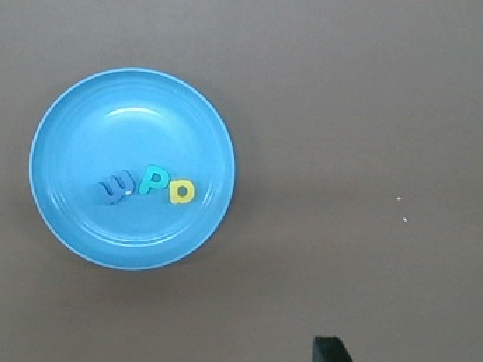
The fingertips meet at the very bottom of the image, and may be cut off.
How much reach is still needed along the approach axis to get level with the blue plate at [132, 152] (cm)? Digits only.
38.0

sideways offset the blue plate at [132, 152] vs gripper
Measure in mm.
left: 45

